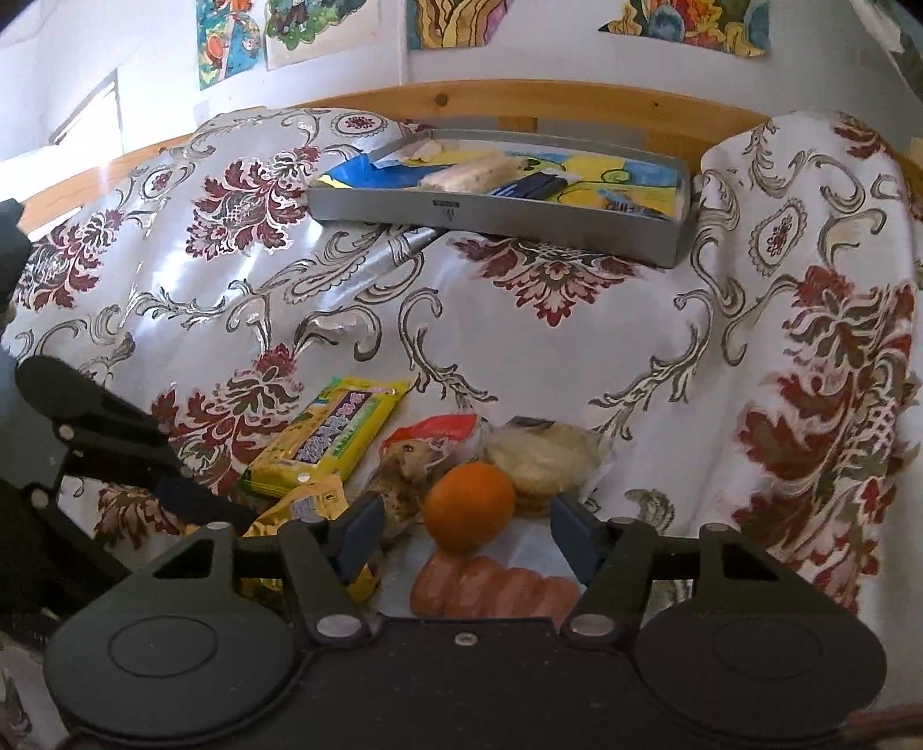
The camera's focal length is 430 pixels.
For the yellow snack pack near column 328, row 438 versus the floral cloth near column 751, row 381, closer to the camera is the floral cloth.
Of the orange near column 469, row 506 and the grey tray near column 626, row 235, the one farther from the camera is the grey tray.
A grasp on the orange near column 469, row 506 requires a jaw opening of about 3.8 cm.
